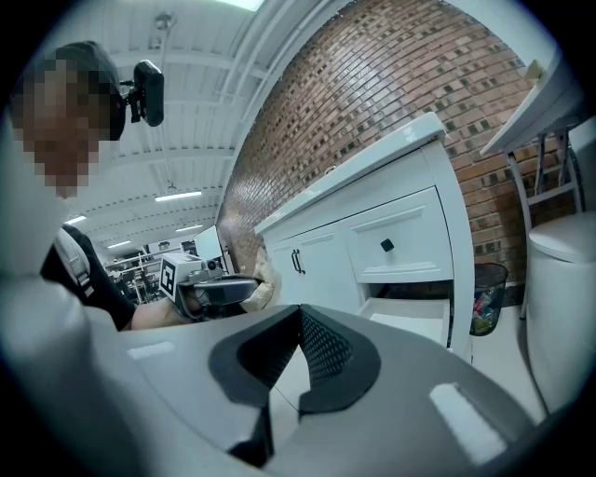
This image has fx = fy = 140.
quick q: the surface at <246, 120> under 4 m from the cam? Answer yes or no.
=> Yes
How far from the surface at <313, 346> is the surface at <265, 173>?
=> 1.91 m
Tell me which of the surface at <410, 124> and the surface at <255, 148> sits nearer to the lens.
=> The surface at <410, 124>
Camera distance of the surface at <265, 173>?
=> 1.71 m
